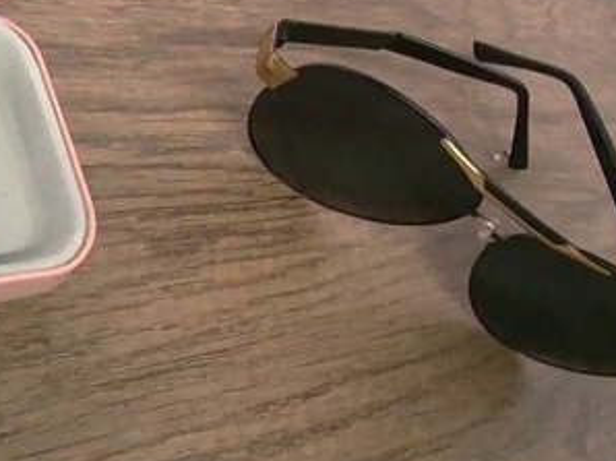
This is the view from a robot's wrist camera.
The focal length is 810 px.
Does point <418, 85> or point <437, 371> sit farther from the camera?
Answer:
point <418, 85>
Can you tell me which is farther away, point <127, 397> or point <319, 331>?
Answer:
point <319, 331>
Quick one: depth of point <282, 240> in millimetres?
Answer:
227 mm
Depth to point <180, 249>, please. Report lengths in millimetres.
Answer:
206 mm
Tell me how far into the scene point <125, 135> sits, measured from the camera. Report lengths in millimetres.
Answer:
212 mm
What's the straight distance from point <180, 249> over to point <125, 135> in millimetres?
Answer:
35 mm
